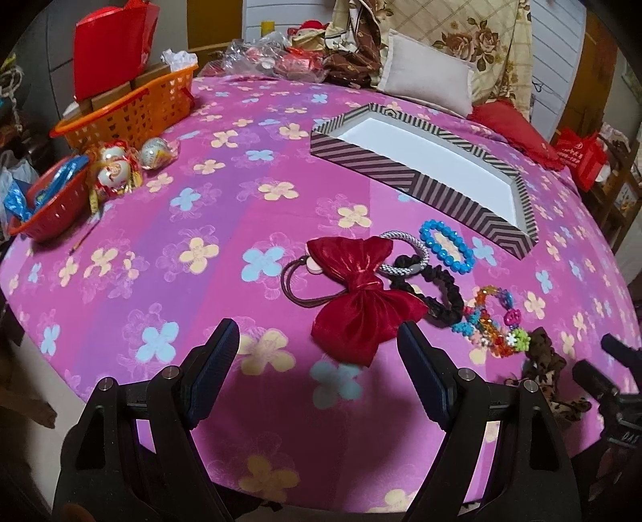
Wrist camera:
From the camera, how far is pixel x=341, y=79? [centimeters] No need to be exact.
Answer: 74 centimeters
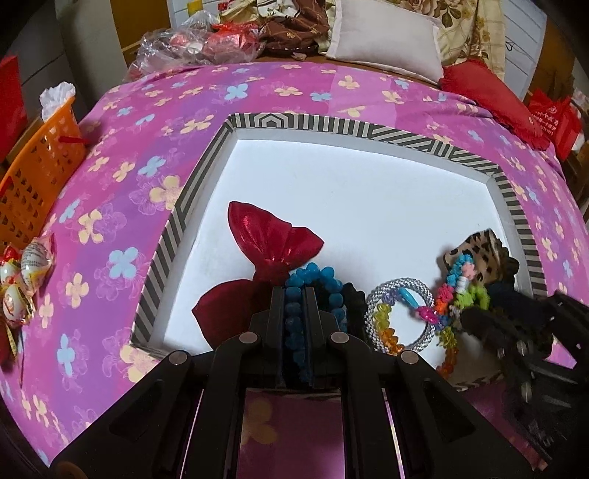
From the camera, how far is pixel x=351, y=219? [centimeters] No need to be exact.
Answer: 18 centimeters
